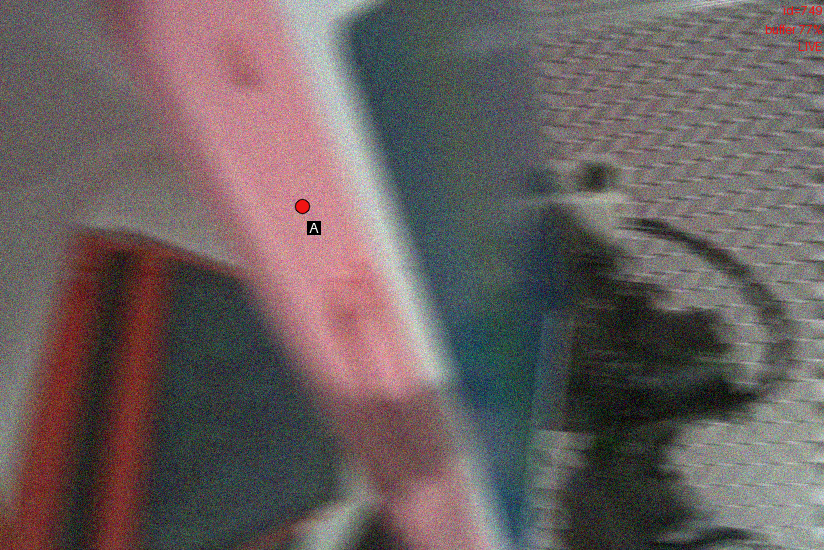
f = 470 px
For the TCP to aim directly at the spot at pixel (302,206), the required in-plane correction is 0.6 in to the left and 2.6 in up.
